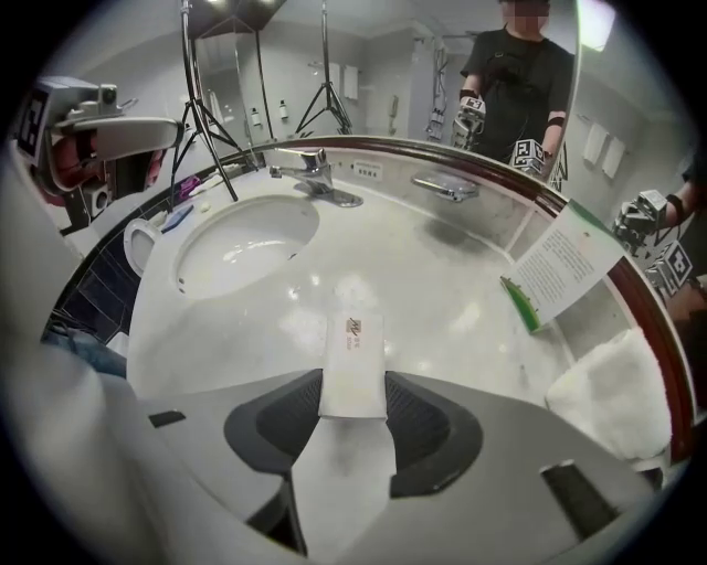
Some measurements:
How far does the spot at column 296, row 233 lie from the point of view of this shot? Roughly is fine. Reply in plain English. 49 cm, roughly.
How far into the scene is the soap bar @ column 356, row 343, counting from the camera? Roughly is fine. Reply in plain English. Estimated at 11 cm.
Camera distance of the spot at column 208, row 244? Roughly is fine. Reply in plain English. The camera is 37 cm from the spot at column 208, row 244.
How far apart are the spot at column 458, row 363 and the soap bar @ column 356, row 343 in real space, point to point? Roughly is fine. Reply in plain English. The distance is about 11 cm.
I'd like to know how much farther the spot at column 372, row 199 is than the spot at column 458, row 363 from where the camera is. Roughly is fine. Reply in plain English. Close to 24 cm.
